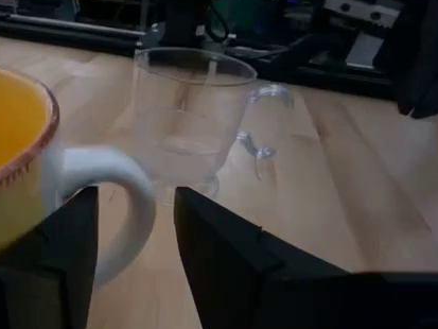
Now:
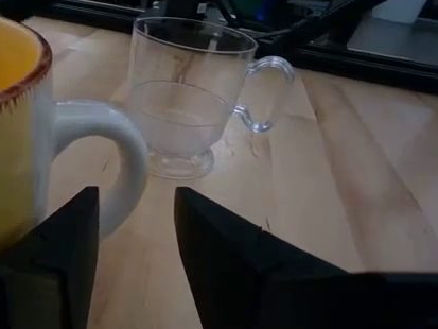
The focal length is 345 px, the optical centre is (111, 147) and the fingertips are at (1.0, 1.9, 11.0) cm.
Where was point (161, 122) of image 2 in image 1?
[165, 151]
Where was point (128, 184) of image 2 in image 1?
[137, 228]
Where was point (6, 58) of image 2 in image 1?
[17, 108]
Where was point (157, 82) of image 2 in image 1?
[159, 111]
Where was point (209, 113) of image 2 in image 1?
[212, 140]
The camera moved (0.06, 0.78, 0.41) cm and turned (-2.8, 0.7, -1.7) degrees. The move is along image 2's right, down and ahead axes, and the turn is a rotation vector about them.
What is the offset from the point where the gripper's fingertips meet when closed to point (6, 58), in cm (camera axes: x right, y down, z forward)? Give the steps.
Same point in image 1: (17, 108)
Lens distortion: small
Without the rotation = (17, 108) rotated by (2.8, -0.7, 1.7) degrees = (13, 88)
Disparity in y = 88 - 58 = 30 px
Pixels from centre = 88 - 147 = -59 px
Depth = (focal length × move down - pixels from centre × move ahead) / disparity = (345 × 0.78 - (-59) × 0.41) / 30 = (269.1 - (-24.19)) / 30 = 293.29 / 30 = 9.8 cm
Right of the camera = (x - centre x) × depth / focal length = (6 - 111) × 9.8 / 345 = -3.0 cm
Down from the camera = (y - centre y) × depth / focal length = (58 - 147) × 9.8 / 345 = -2.5 cm
Offset = (right, down, depth) - fingertips = (-3.0, -2.5, 9.8) - (1.0, 1.9, 11.0) = (-4.0, -4.4, -1.2) cm
Would closing now pinch that exact spot? no
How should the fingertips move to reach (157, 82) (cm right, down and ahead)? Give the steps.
Same point in image 1: (159, 111)
Lens distortion: small, but there's too little parallax to triangulate reliably
Estimated depth ≈ 20.5 cm
Right of the camera = (x - centre x) × depth / focal length = (157 - 111) × 20.5 / 345 = 2.7 cm
Down from the camera = (y - centre y) × depth / focal length = (82 - 147) × 20.5 / 345 = -3.9 cm
Offset = (right, down, depth) - fingertips = (2.7, -3.9, 20.5) - (1.0, 1.9, 11.0) = (1.7, -5.8, 9.5) cm
Would closing now pinch that exact spot? no
